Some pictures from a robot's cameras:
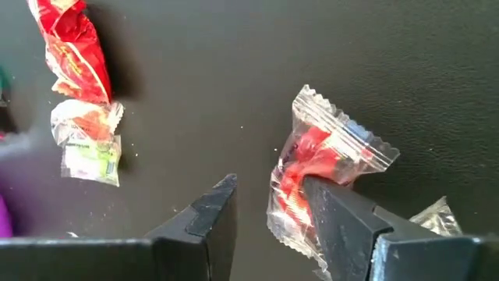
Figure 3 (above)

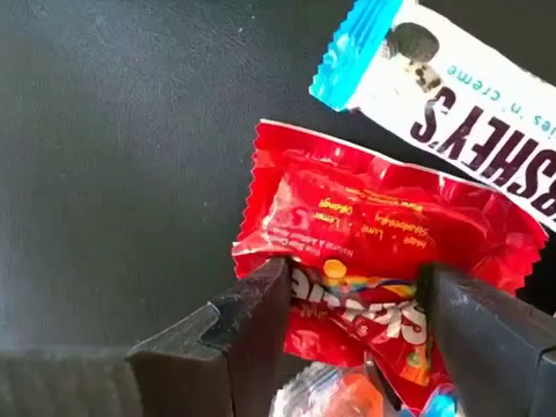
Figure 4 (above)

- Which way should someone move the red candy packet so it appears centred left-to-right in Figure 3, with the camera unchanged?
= right
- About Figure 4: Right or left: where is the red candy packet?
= right
